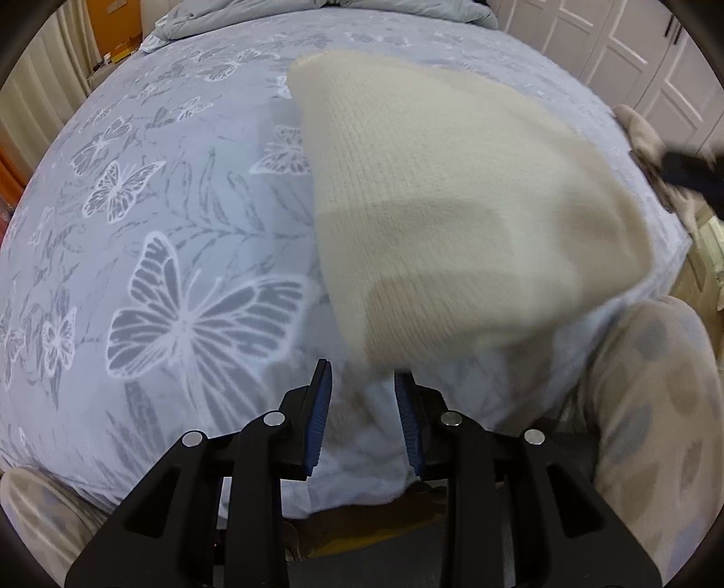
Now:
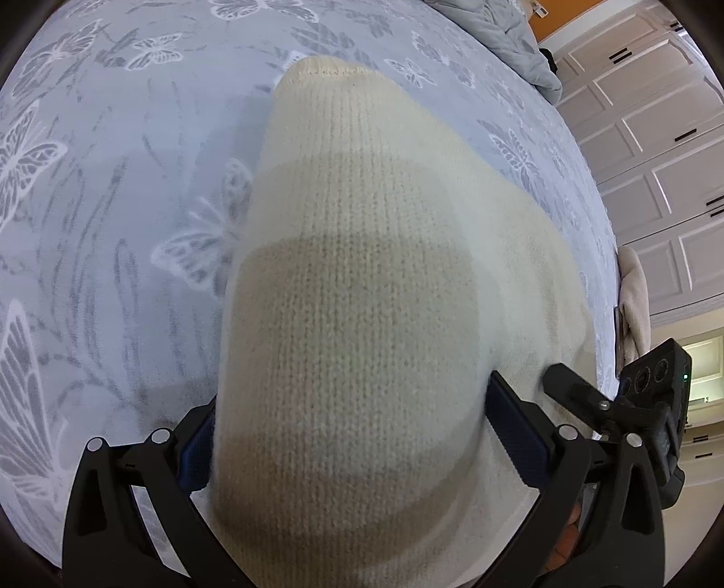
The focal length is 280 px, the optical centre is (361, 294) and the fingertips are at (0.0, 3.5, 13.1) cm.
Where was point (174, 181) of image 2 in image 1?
[249, 143]
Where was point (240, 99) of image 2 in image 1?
[265, 105]
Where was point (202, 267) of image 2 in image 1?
[282, 165]
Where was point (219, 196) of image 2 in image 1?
[278, 139]
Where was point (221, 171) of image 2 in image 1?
[273, 131]
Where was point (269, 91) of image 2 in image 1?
[278, 96]
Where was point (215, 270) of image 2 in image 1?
[290, 163]
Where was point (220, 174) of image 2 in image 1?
[273, 132]
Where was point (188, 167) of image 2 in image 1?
[254, 136]
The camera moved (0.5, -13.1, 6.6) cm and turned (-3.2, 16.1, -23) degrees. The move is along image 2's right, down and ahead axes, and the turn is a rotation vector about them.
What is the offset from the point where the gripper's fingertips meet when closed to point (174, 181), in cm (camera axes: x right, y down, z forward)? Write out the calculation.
Match in image 1: (249, 143)
Lens distortion: too large to triangulate
Estimated depth ≈ 11.1 cm
Right of the camera ≈ -9.6 cm
Down from the camera ≈ -5.8 cm
From the fingertips = (right, down, depth) - fingertips = (-9.6, -5.8, 11.1) - (0.0, 3.5, 13.1) = (-9.6, -9.3, -2.0) cm
Is that point where the fingertips would close? no
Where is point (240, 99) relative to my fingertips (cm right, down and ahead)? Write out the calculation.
Match in image 1: (265, 105)
Lens distortion: too large to triangulate
Estimated depth ≈ 13.7 cm
Right of the camera ≈ -7.9 cm
Down from the camera ≈ -12.8 cm
From the fingertips = (right, down, depth) - fingertips = (-7.9, -12.8, 13.7) - (0.0, 3.5, 13.1) = (-7.9, -16.3, 0.6) cm
Is that point where the fingertips would close? no
